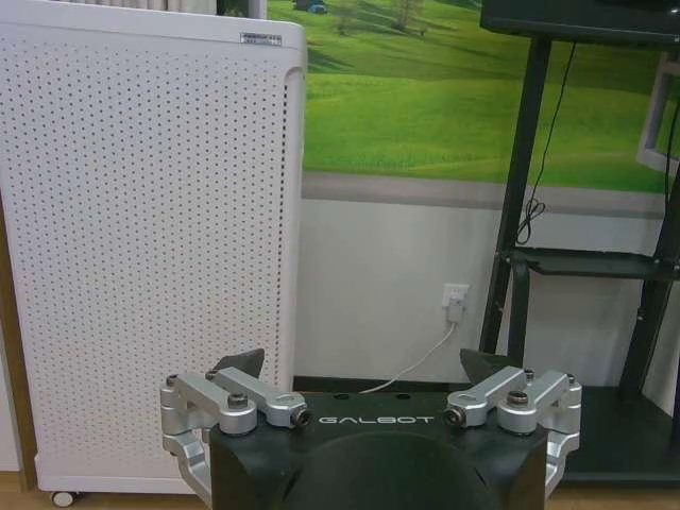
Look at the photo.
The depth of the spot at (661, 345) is 139 cm.
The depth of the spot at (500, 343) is 146 cm.
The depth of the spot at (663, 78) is 124 cm.
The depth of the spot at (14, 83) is 72 cm.
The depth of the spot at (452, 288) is 140 cm.
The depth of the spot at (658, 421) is 131 cm.
